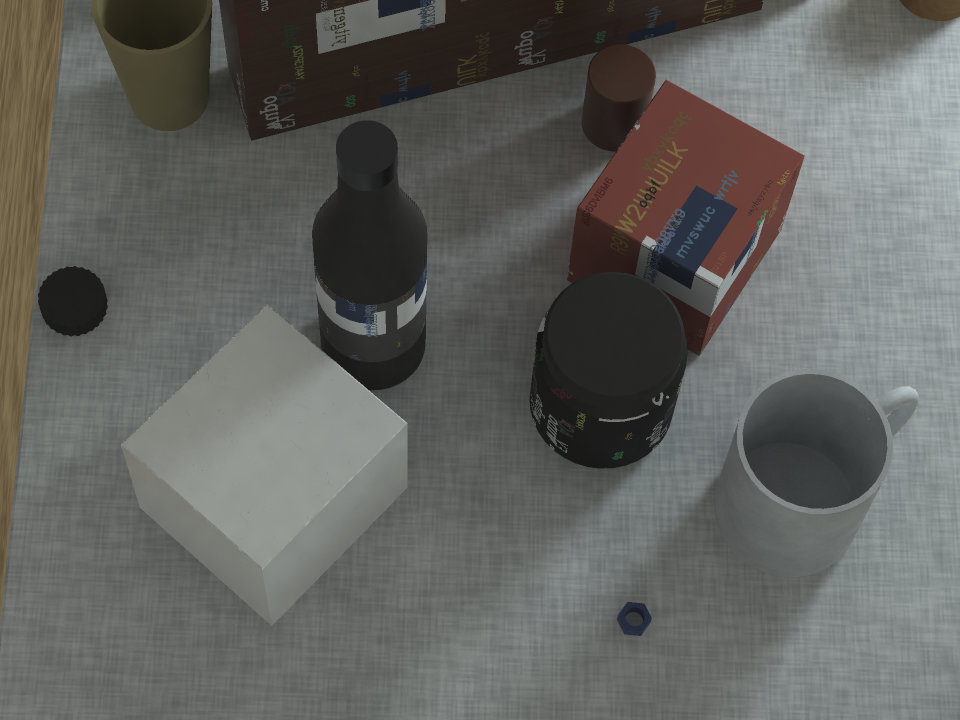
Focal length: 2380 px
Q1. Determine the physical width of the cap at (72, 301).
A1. I'd estimate 0.04 meters.

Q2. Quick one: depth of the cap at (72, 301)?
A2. 1.35 meters.

